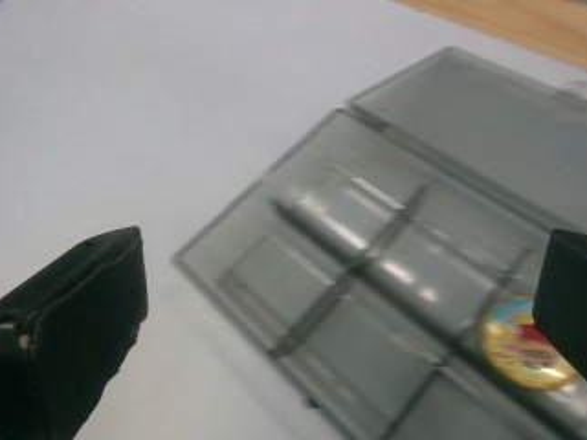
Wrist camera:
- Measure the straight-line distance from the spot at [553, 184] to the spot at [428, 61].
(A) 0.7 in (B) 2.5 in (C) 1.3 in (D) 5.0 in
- (D)
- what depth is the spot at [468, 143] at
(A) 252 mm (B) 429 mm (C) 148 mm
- (A)
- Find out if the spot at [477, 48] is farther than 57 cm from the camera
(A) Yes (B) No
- (B)
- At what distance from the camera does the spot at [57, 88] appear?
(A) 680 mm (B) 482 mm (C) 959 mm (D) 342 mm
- (D)
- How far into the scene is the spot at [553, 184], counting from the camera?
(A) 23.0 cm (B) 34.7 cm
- (A)
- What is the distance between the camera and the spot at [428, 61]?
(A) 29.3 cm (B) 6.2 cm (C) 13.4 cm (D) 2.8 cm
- (A)
